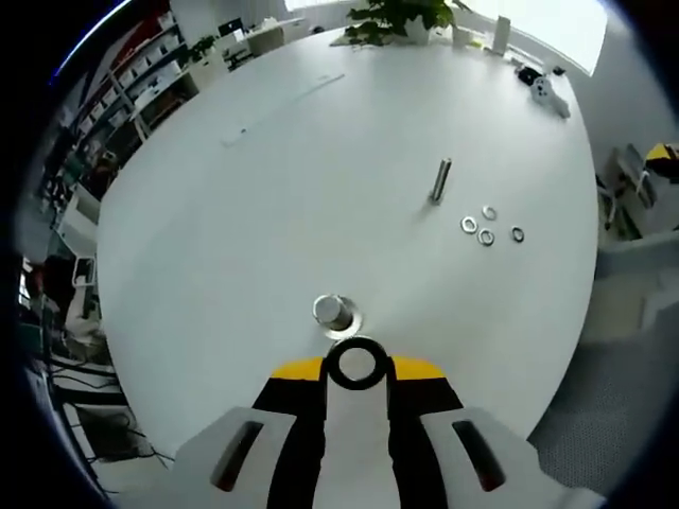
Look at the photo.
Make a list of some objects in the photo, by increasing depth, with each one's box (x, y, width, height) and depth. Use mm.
metal cylinder: [313, 295, 40, 36], 134 mm
metal washer: [511, 226, 14, 17], 205 mm
metal washer: [477, 228, 17, 18], 208 mm
metal washer: [460, 216, 18, 18], 215 mm
metal washer: [482, 206, 16, 15], 218 mm
metal bolt: [429, 158, 23, 47], 221 mm

